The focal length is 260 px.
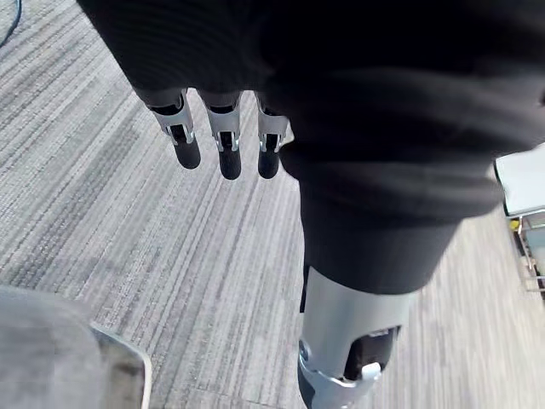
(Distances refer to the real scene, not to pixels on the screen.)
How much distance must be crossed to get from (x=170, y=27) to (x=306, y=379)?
4.64 inches

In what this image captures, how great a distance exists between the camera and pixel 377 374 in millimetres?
95

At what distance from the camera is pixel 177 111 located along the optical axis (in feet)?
0.379

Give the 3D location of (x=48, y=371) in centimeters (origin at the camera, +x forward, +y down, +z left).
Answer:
(25.5, 15.9, 23.0)

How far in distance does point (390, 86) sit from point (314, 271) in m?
0.052

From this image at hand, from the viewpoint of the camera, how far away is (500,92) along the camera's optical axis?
0.048 m

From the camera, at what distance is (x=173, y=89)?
8.5 centimetres

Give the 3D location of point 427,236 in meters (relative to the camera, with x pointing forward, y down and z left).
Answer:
(0.063, 0.006, -0.036)

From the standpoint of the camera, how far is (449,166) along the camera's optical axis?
0.181 ft

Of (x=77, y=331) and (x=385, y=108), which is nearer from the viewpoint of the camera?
(x=385, y=108)

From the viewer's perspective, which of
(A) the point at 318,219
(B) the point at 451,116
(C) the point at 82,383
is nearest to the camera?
(B) the point at 451,116

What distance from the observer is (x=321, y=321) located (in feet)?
0.275

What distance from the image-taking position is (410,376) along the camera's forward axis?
74.8cm

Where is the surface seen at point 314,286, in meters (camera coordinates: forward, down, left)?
(0.081, 0.023, -0.011)

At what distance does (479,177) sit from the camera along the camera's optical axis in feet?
0.188

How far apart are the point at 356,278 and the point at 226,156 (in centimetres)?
12.2

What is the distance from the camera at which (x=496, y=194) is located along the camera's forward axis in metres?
0.060

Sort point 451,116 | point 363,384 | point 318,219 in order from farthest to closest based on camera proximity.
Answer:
point 363,384
point 318,219
point 451,116

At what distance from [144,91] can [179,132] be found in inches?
1.99

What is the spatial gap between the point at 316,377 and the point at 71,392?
30.9 cm

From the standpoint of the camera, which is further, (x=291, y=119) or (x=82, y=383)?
(x=82, y=383)

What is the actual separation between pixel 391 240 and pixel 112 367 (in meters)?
0.362

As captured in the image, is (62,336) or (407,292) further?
(62,336)
